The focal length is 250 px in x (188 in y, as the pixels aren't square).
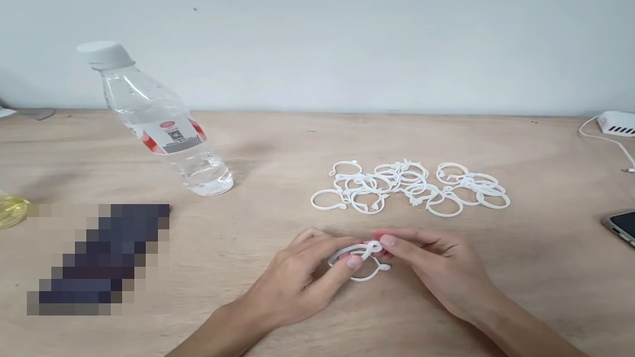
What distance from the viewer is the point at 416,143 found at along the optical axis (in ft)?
1.495

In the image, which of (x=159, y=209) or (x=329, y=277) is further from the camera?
(x=159, y=209)

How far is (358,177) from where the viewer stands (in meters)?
0.376

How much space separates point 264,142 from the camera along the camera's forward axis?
19.29 inches

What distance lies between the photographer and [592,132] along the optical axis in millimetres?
446

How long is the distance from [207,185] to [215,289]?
0.203 m

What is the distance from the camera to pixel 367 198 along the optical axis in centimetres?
35.3

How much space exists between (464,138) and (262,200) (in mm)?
388

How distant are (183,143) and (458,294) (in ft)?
1.098

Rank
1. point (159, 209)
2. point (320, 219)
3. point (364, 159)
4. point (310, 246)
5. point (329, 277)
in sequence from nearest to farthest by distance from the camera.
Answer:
point (329, 277)
point (310, 246)
point (320, 219)
point (159, 209)
point (364, 159)

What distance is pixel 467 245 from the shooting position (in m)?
0.207

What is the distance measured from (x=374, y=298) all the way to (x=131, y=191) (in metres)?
0.388

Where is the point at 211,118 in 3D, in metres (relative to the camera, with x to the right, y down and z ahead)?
(-0.223, -0.166, 0.591)

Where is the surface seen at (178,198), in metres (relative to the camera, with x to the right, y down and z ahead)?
(-0.198, 0.040, 0.384)

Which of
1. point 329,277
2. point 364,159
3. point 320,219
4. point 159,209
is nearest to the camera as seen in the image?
point 329,277

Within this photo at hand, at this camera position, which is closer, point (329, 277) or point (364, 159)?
point (329, 277)

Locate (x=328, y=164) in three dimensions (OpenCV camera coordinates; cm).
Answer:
(2.0, -3.0, 42.3)

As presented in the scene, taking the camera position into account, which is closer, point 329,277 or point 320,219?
point 329,277

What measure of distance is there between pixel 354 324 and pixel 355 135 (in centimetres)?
39.9

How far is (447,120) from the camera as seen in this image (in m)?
0.523

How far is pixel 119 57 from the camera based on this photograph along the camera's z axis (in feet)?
0.818

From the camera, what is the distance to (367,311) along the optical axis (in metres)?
0.227

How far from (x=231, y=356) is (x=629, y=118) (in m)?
0.795
